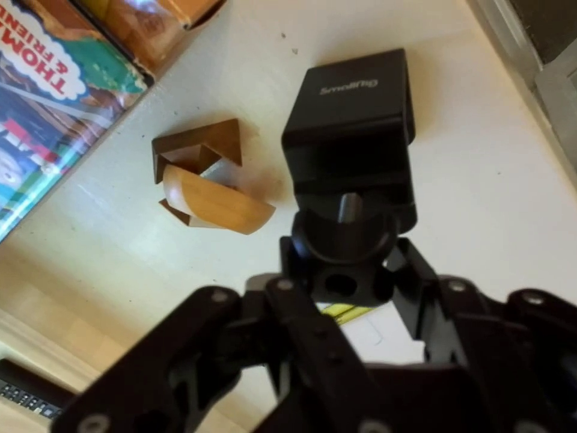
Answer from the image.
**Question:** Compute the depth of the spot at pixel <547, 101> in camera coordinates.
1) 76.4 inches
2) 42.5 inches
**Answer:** 2)

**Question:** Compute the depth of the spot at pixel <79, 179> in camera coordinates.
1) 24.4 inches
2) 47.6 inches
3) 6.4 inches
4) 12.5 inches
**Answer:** 4)

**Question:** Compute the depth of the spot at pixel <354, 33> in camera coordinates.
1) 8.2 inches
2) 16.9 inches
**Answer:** 1)

